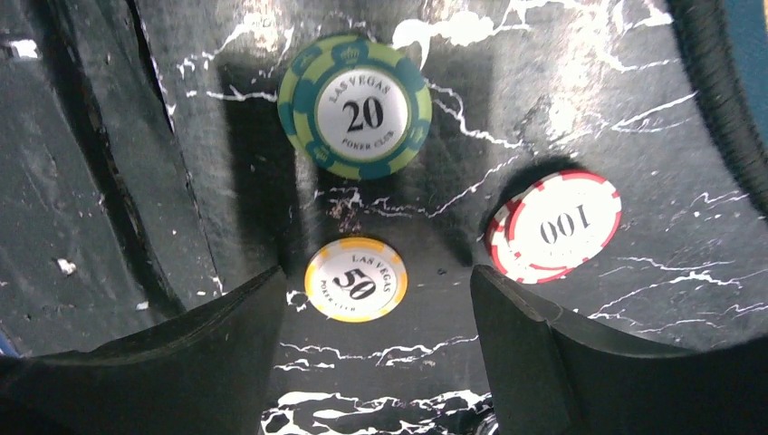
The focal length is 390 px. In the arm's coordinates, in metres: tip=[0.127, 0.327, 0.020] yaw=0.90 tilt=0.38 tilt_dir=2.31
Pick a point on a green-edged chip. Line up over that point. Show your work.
Green-edged chip: pixel (360, 95)
Where the gripper would land: (379, 266)
Error right in the picture: about -0.005 m
Error up in the picture: about 0.066 m
Picture right, in the arm's axes = (cos(yaw), sin(yaw)) = (cos(0.90), sin(0.90)) = (0.622, 0.783)
Picture up, in the arm's axes = (-sin(yaw), cos(yaw)) = (-0.783, 0.622)
Move = error right * picture right + error up * picture up = -0.005 * (0.622, 0.783) + 0.066 * (-0.783, 0.622) = (-0.055, 0.037) m
New position = tip + move = (0.127, 0.327) + (-0.055, 0.037) = (0.072, 0.364) m
Distance to move = sqrt((-0.055)^2 + 0.037^2) = 0.066 m
Lined up before the move (within 0.02 m)? 0.066 >= 0.02, so no
